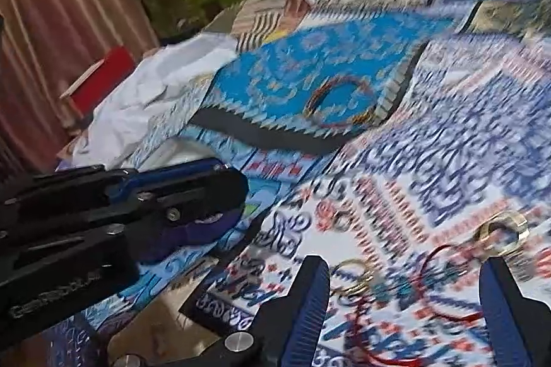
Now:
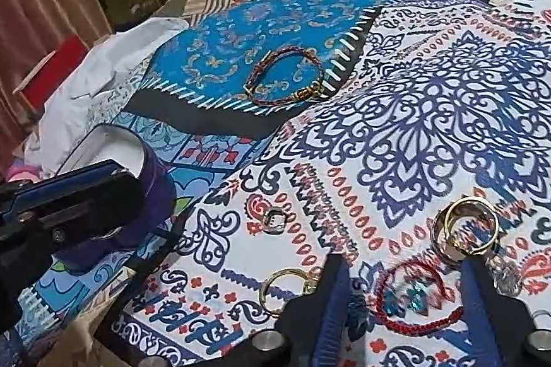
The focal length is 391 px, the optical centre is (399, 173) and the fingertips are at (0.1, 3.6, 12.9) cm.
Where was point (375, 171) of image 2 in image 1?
[423, 183]
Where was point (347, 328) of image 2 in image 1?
[397, 301]
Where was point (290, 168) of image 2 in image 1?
[354, 181]
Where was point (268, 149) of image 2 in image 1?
[332, 165]
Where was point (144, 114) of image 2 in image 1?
[211, 129]
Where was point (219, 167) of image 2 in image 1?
[284, 179]
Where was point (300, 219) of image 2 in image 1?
[362, 220]
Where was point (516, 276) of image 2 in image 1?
[531, 265]
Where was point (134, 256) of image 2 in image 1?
[216, 248]
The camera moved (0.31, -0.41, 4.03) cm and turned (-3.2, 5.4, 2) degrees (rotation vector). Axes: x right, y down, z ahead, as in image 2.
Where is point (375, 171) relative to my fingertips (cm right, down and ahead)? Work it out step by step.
Match in image 1: (423, 183)
Lens distortion: small
With the camera's turn undone = (423, 183) rotated by (3.2, -5.4, -2) degrees = (386, 161)
Disparity in x = 386 - 375 = 11 px
Pixels from centre = 386 - 399 = -13 px
Depth = (focal length * move right - pixels from centre * move ahead) / disparity = (391 * 0.31 - (-13) * 4.03) / 11 = (121.21 - (-52.39)) / 11 = 173.6 / 11 = 15.8 cm
Right of the camera = (x - centre x) * depth / focal length = (375 - 399) * 15.8 / 391 = -1.0 cm
Down from the camera = (y - centre y) * depth / focal length = (171 - 173) * 15.8 / 391 = -0.1 cm
Offset = (right, down, depth) - fingertips = (-1.0, -0.1, 15.8) - (0.1, 3.6, 12.9) = (-1.1, -3.7, 2.9) cm
Between the fingers? no
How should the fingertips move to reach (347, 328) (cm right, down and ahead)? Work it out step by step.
Match in image 1: (397, 301)
Lens distortion: small
With the camera's turn undone = (397, 301) rotated by (3.2, -5.4, -2) degrees = (364, 278)
Disparity in y = 278 - 328 = -50 px
Pixels from centre = 278 - 173 = 105 px
Depth = (focal length * move down - pixels from centre * move ahead) / disparity = (391 * (-0.41) - 105 * 4.03) / (-50) = (-160.31 - 423.15) / (-50) = -583.46 / (-50) = 11.7 cm
Right of the camera: about -1.7 cm
Down from the camera: about 5.0 cm
Offset = (right, down, depth) - fingertips = (-1.7, 5.0, 11.7) - (0.1, 3.6, 12.9) = (-1.8, 1.4, -1.2) cm
Between the fingers? yes
